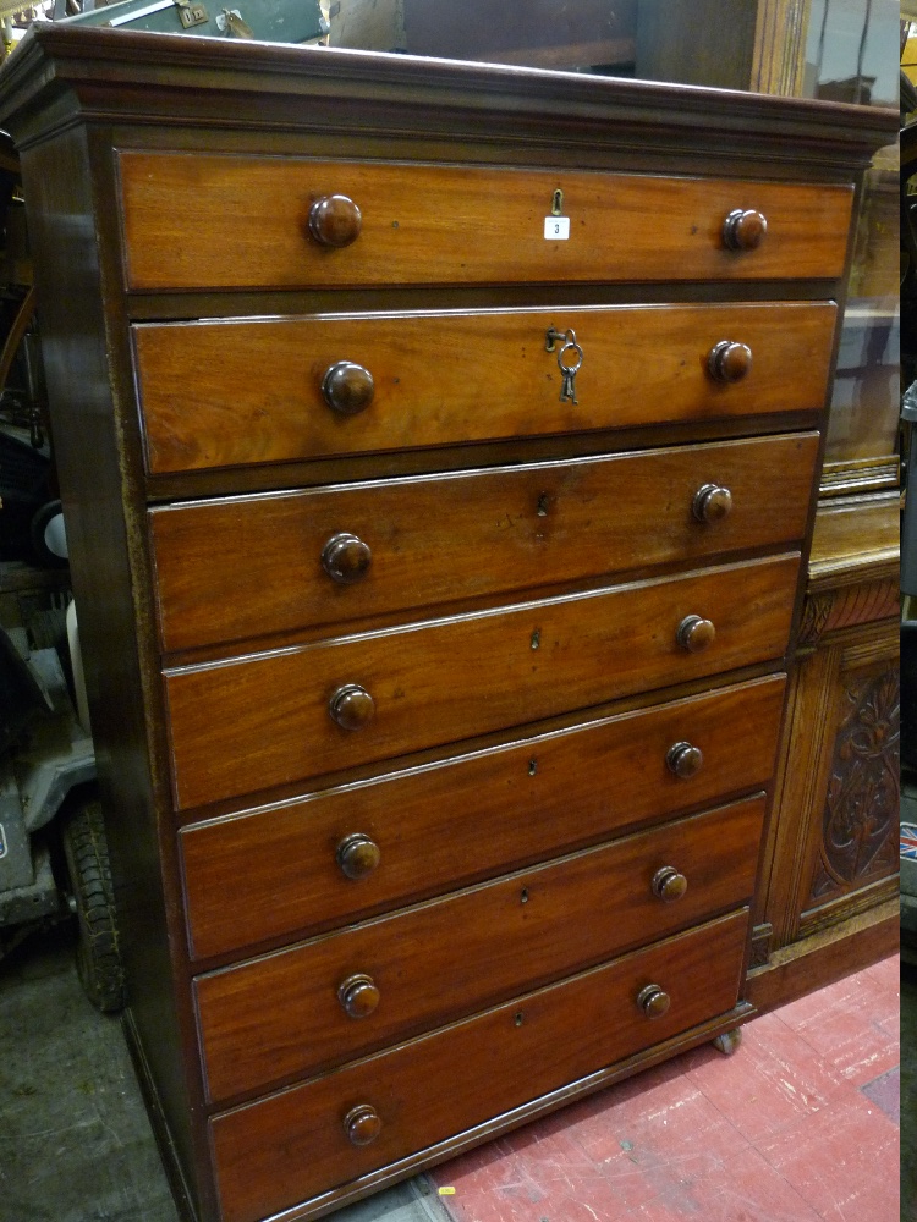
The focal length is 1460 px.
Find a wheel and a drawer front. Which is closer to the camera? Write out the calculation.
Wheel: at (93, 906), depth ~ 241.7 cm
Drawer front: at (455, 226), depth ~ 180.0 cm
Compare the depths: 180.0 < 241.7
Answer: drawer front
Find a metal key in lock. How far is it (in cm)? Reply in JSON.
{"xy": [570, 369], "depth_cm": 191.1}
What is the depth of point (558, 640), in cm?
202.4
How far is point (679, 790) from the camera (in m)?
2.213
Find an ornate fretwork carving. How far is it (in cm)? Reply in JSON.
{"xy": [861, 790], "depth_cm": 252.5}
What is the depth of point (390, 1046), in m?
2.085
